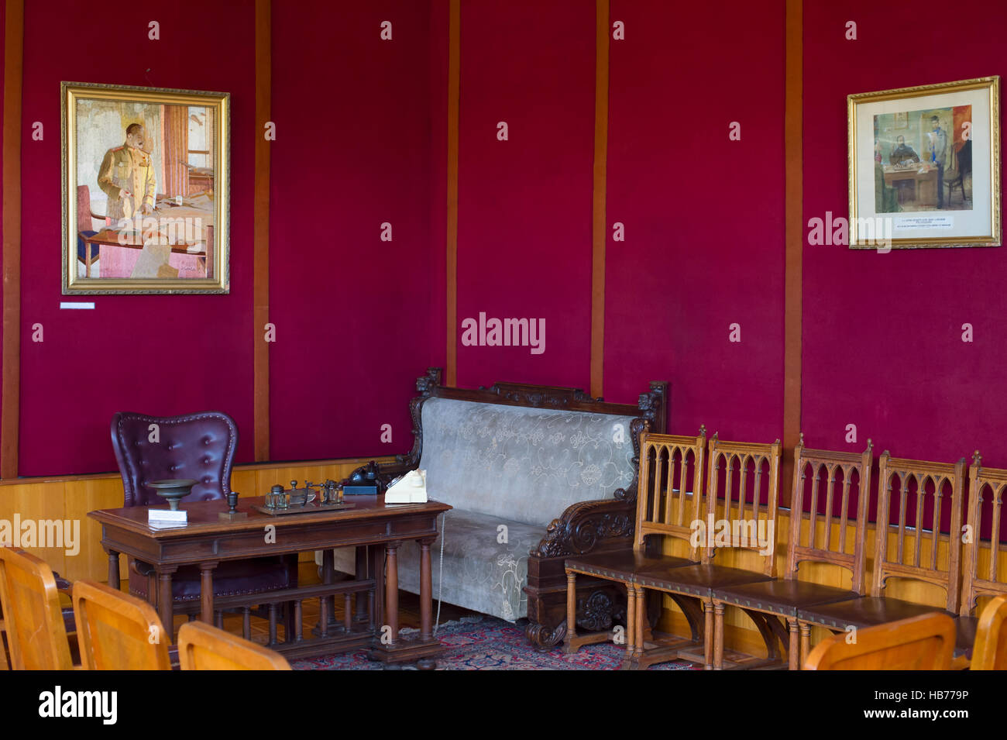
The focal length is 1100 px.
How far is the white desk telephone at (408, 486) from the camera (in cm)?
503.1
